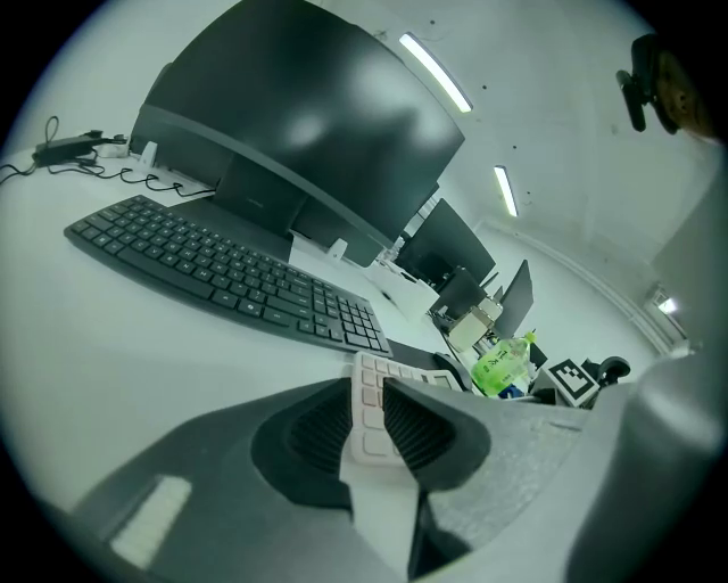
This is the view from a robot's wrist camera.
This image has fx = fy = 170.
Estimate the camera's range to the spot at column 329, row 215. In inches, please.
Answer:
Maybe 16.4 in.
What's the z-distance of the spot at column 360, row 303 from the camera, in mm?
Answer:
The depth is 297 mm.
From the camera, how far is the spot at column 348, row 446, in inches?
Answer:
Maybe 4.1 in.
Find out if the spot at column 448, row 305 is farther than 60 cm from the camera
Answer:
yes
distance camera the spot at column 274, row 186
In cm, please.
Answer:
Somewhere near 27.4 cm.
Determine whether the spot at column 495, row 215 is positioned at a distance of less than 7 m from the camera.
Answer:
yes
